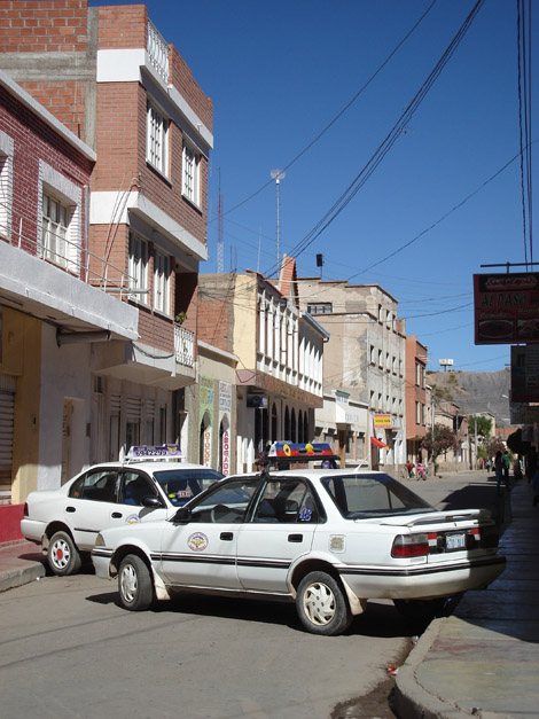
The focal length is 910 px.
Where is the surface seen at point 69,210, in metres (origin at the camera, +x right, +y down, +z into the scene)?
(-4.25, -3.17, 19.38)

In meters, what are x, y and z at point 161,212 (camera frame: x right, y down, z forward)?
(-2.53, -3.43, 21.33)

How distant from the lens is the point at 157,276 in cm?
2228

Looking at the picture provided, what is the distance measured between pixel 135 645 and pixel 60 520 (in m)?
5.27

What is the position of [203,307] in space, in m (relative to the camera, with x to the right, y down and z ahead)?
(-2.43, -1.90, 33.59)

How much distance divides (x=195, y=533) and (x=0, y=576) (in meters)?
3.87

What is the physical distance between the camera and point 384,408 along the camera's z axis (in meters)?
69.5

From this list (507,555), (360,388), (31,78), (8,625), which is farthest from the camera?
(360,388)

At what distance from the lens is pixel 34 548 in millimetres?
15859

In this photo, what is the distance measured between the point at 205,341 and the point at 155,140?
12.3m

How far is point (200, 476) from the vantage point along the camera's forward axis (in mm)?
12953

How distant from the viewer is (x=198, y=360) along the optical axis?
27.4m

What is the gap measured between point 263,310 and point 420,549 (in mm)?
27159

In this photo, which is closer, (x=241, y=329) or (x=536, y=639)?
(x=536, y=639)

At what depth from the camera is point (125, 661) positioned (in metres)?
7.63

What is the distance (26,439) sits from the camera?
56.3ft

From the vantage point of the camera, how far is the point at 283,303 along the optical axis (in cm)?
3931

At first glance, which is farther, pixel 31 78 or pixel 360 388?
pixel 360 388

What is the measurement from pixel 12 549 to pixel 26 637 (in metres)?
7.11

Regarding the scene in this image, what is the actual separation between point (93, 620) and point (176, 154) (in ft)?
50.6

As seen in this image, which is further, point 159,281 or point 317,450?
point 159,281

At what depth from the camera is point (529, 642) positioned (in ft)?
24.5

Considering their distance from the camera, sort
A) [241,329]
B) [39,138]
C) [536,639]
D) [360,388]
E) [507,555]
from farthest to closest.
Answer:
[360,388]
[241,329]
[39,138]
[507,555]
[536,639]
